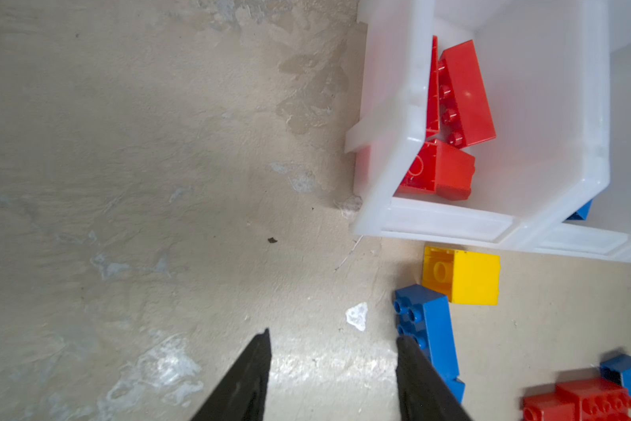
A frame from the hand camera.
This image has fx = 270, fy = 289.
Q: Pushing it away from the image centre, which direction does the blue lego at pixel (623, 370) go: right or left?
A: right
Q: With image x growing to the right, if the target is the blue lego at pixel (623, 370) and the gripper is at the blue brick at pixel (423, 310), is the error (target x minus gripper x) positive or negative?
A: positive
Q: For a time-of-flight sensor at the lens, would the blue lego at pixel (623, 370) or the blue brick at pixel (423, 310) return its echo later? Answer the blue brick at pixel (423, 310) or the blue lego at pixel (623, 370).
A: the blue lego
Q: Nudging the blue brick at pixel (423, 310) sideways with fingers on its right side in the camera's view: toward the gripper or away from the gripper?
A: toward the gripper
